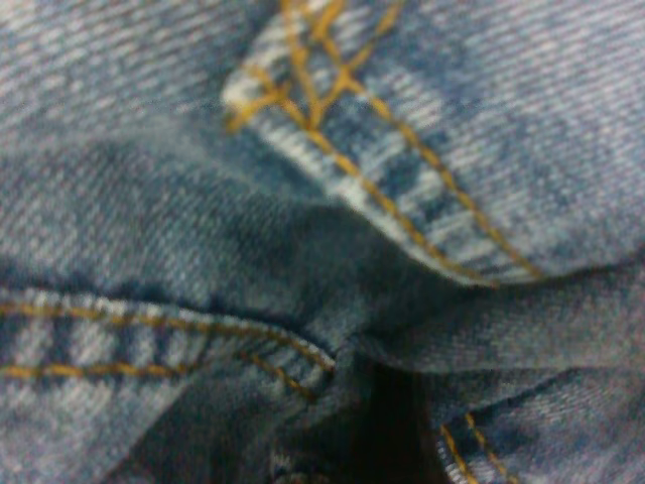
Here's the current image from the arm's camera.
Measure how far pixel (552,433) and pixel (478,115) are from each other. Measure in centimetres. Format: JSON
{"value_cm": 5.5}
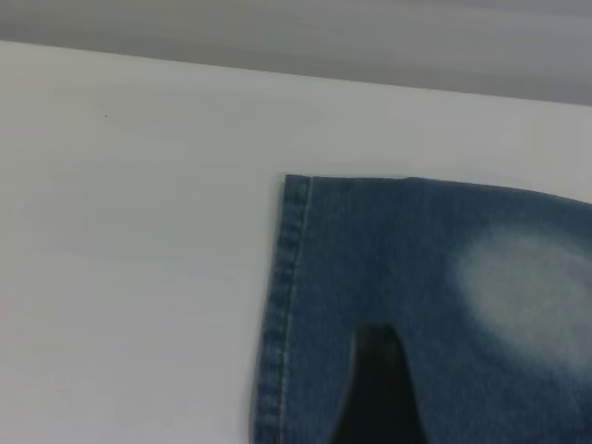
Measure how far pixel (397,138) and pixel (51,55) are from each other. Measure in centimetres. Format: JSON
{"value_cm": 25.7}
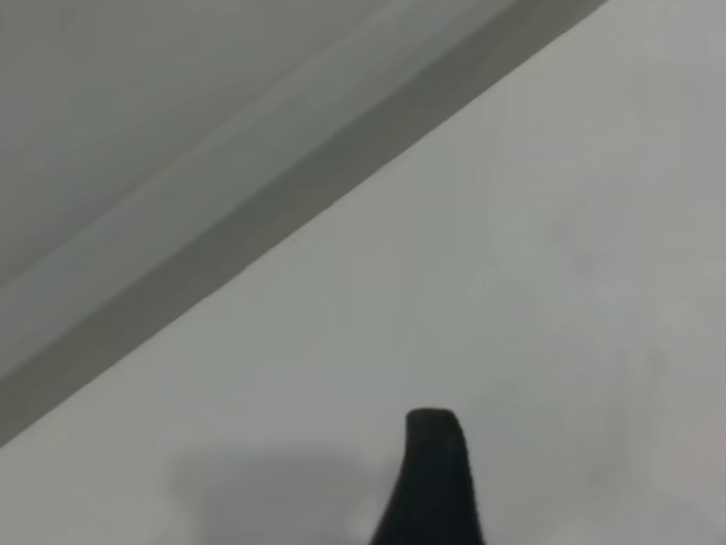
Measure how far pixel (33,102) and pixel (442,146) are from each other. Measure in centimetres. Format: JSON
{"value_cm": 25.6}
